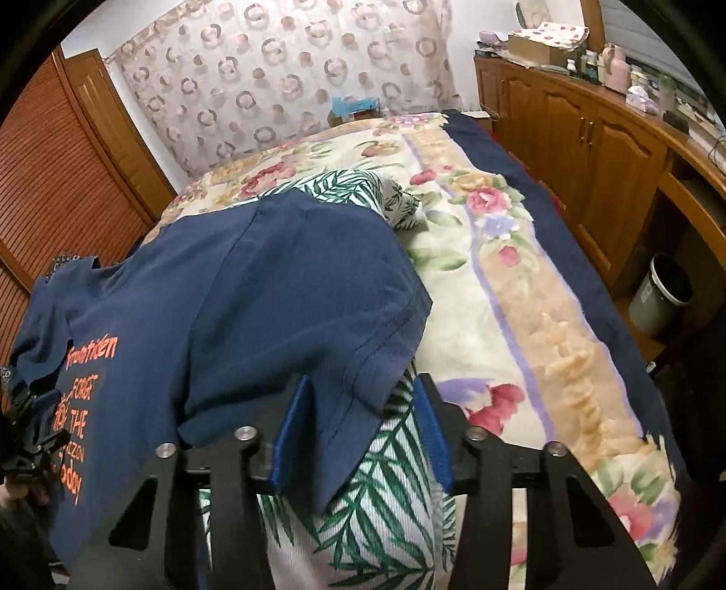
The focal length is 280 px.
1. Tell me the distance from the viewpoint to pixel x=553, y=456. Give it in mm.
66 mm
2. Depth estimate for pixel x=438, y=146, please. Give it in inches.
36.5 in
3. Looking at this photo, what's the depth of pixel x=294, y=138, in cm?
177.9 cm
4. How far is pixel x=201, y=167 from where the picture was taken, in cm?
182.1 cm
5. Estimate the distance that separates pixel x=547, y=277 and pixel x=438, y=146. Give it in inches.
27.2 in
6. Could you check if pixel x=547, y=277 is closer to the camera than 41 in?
yes
